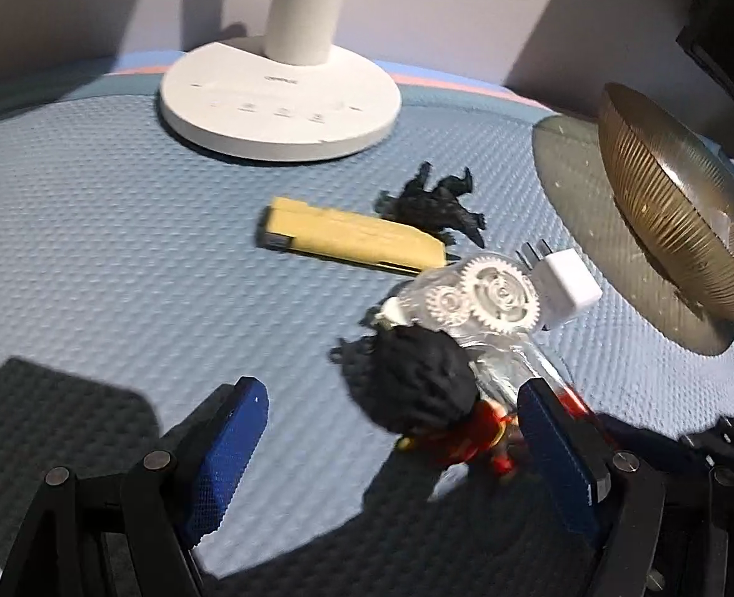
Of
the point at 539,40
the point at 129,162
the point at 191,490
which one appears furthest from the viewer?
the point at 539,40

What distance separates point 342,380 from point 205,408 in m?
0.049

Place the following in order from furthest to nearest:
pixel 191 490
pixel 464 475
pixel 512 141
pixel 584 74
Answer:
1. pixel 584 74
2. pixel 512 141
3. pixel 464 475
4. pixel 191 490

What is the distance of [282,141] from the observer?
6.73 inches

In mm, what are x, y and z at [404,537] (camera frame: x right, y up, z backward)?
(11, -79, -109)

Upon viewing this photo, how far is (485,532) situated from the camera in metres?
0.114

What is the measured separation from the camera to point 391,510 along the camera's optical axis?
11.3 centimetres

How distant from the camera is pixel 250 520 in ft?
0.332

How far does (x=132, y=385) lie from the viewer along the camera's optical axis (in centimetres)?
11.3

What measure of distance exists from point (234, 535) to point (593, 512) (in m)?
0.099

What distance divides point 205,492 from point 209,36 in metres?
0.328

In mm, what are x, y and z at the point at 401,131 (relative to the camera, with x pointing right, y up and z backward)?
(21, 105, -225)

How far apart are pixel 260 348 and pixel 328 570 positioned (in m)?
0.080

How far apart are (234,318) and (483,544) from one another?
12.3 cm

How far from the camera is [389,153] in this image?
21.1 cm

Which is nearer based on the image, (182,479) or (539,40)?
(182,479)

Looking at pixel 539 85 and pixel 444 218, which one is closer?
pixel 444 218

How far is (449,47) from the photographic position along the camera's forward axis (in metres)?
0.297

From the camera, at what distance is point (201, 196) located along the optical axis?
0.162 metres

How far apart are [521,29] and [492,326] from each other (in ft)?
1.047

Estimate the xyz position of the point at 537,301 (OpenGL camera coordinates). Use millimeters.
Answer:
(77, -2, -161)

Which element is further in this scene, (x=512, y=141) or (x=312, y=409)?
(x=512, y=141)

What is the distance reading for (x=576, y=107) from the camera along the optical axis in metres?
0.376
